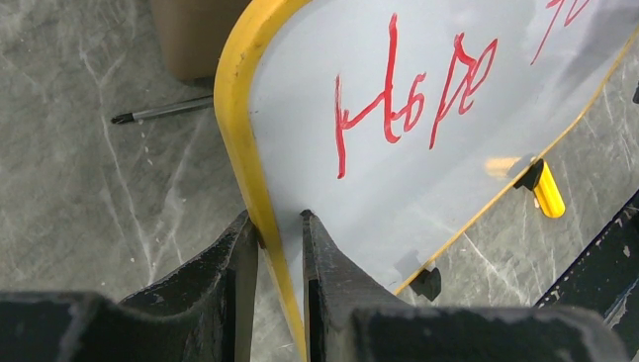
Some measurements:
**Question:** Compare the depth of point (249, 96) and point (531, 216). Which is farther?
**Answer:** Point (531, 216)

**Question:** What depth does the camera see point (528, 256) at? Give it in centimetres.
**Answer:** ~41.7cm

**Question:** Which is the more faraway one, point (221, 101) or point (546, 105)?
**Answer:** Point (546, 105)

